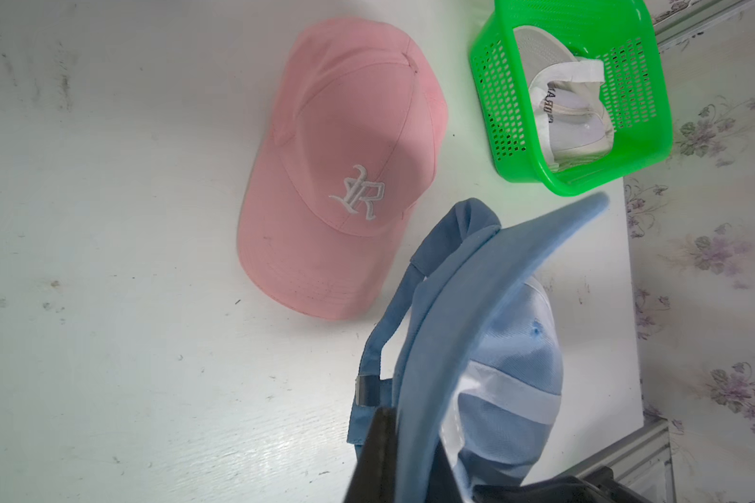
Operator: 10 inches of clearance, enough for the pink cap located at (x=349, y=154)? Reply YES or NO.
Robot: YES.
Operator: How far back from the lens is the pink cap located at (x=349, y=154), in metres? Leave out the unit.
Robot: 0.259
